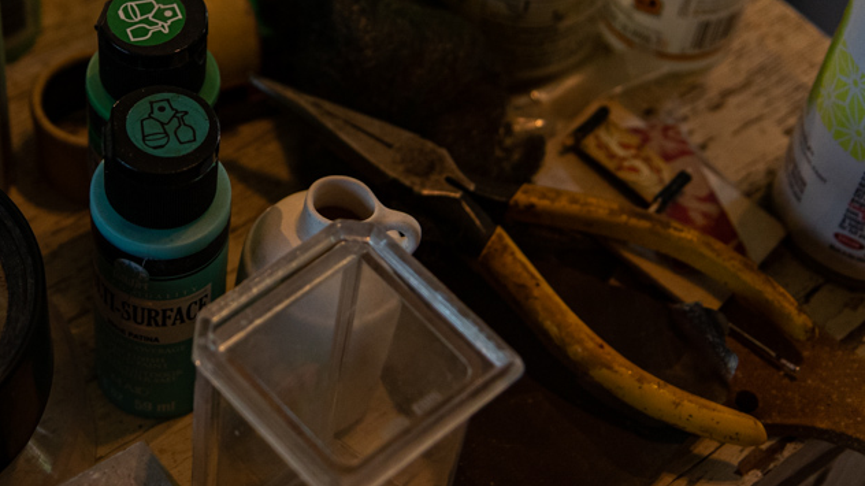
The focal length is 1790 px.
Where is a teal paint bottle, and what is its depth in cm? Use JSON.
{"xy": [158, 245], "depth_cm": 49.5}
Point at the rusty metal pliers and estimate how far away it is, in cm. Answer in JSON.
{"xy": [520, 275], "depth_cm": 53.7}
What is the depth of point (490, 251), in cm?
54.1
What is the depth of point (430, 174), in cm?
55.7
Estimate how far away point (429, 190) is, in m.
0.550
